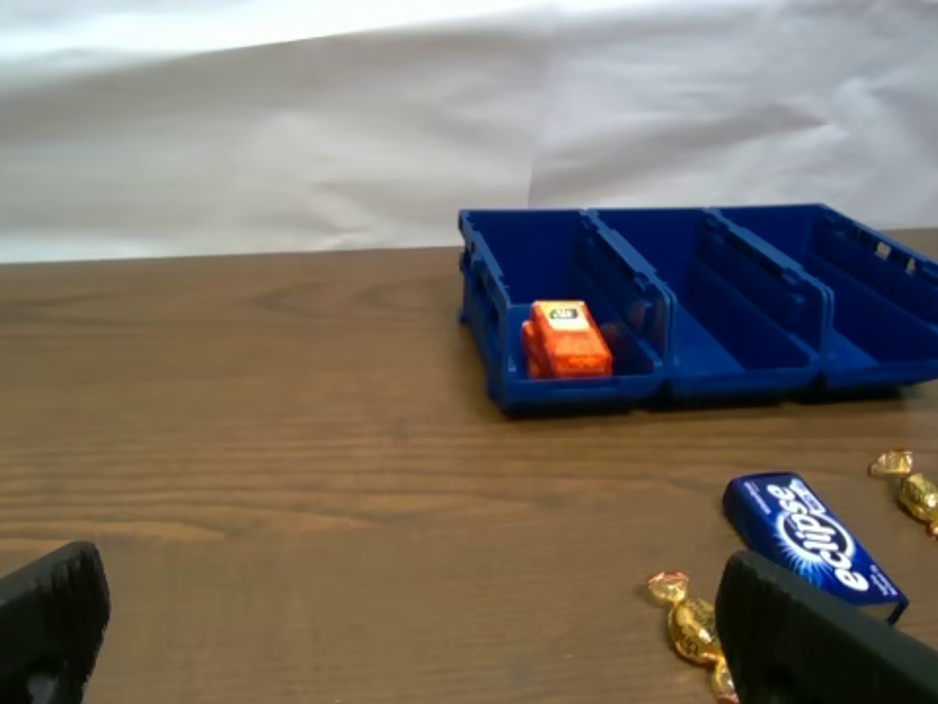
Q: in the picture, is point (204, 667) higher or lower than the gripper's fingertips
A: In the picture, point (204, 667) appears lower than the gripper's fingertips.
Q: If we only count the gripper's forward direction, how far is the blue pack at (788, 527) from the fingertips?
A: 16.7 centimetres in the pointing direction.
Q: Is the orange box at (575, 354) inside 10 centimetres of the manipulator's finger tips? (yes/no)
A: no
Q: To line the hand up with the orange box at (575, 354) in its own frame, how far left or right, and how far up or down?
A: Move the gripper 8.9 centimetres right and 9.8 centimetres down.
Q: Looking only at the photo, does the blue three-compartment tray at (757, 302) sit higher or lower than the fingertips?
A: In the photo, the blue three-compartment tray at (757, 302) appears higher than the fingertips.
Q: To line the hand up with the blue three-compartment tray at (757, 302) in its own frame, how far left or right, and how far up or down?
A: Shift 22.2 centimetres right and 8.6 centimetres down.
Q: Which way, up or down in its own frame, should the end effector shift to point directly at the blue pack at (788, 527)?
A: In the end effector's frame, the vertical direction toward the blue pack at (788, 527) is down.
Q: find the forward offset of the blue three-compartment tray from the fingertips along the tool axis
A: Roughly 34.3 centimetres.
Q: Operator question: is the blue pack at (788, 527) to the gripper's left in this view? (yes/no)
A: no
